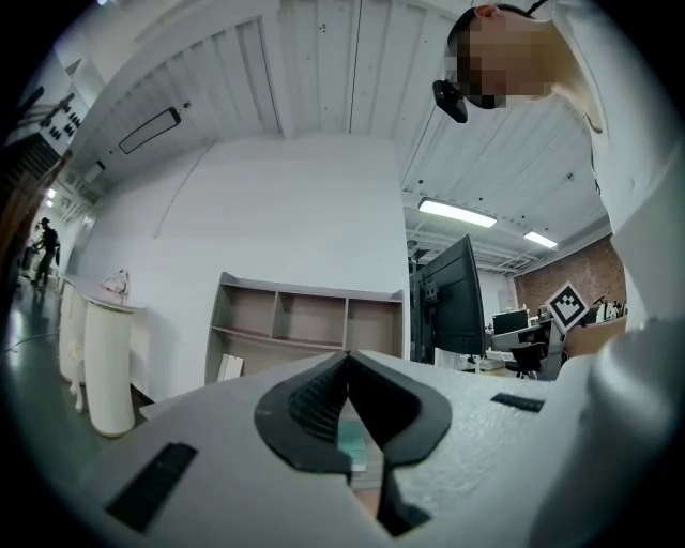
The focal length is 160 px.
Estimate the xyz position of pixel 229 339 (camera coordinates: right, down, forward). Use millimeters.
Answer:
(-600, 353, 706)

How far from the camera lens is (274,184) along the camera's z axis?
105.5 cm

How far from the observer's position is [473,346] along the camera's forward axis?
710 mm

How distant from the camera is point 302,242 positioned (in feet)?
3.003

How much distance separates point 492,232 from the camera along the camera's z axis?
2.516 meters

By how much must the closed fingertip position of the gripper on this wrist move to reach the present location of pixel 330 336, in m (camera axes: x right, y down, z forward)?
(-0.078, 0.261, 0.648)

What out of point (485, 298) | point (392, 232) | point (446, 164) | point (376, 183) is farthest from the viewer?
point (485, 298)

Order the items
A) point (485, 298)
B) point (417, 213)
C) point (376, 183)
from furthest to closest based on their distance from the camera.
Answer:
point (485, 298)
point (417, 213)
point (376, 183)

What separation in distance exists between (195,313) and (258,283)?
464 mm

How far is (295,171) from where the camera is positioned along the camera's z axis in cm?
110.7

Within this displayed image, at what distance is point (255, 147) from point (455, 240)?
3449 mm

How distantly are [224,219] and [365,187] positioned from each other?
40.33 inches

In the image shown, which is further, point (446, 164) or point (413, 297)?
point (446, 164)

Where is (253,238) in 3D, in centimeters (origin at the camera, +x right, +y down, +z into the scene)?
(-56.2, -21.1, 90.8)

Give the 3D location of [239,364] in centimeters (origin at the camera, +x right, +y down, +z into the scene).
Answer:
(-53.1, 46.5, 66.8)

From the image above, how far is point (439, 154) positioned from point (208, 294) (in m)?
2.478

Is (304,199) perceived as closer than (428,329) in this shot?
Yes

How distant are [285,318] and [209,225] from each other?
2.886ft

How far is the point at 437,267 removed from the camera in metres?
1.173

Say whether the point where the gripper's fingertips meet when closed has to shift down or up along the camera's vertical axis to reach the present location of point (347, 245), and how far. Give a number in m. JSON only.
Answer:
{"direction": "up", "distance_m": 0.209}

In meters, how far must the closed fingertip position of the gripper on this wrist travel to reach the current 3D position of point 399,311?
0.671

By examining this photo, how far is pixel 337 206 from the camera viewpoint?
1.015 metres

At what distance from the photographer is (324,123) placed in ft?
4.164

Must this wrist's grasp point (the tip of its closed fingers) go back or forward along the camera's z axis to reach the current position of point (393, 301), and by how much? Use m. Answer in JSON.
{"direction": "forward", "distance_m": 0.588}

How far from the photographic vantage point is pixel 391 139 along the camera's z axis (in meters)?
1.367

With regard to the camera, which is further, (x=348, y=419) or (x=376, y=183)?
(x=376, y=183)

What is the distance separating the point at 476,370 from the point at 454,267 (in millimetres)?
2484
